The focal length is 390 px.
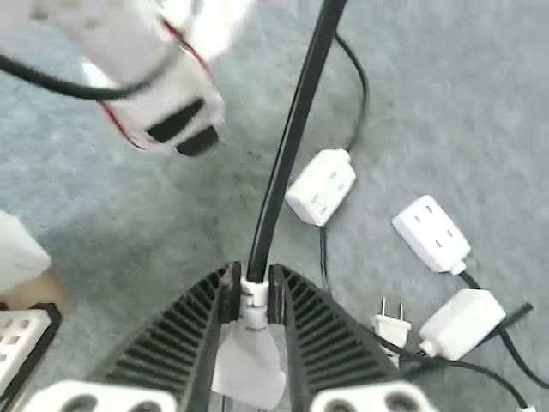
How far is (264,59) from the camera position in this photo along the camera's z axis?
0.302 meters

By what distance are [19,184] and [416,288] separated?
0.277 m

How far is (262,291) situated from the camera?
123mm

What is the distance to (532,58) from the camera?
0.340m

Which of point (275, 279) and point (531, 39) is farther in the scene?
point (531, 39)

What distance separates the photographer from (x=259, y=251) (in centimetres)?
12.5

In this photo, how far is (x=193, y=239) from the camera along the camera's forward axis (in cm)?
26.1

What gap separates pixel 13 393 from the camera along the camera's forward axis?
22.2 cm

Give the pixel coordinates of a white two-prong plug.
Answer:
[249,353]

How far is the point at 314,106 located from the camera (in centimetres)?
29.8

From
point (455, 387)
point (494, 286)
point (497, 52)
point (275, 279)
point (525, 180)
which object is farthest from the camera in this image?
point (497, 52)

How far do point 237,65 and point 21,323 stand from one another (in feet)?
0.738

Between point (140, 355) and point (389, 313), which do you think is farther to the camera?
point (389, 313)

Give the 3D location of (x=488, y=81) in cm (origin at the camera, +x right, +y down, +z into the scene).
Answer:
(17.3, -10.6, 32.7)

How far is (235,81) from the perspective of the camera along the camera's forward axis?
0.294 m

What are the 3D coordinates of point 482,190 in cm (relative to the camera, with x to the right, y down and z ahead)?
(15.4, -1.3, 29.9)

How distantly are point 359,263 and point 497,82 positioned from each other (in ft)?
0.659

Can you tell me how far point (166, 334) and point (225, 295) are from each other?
24mm
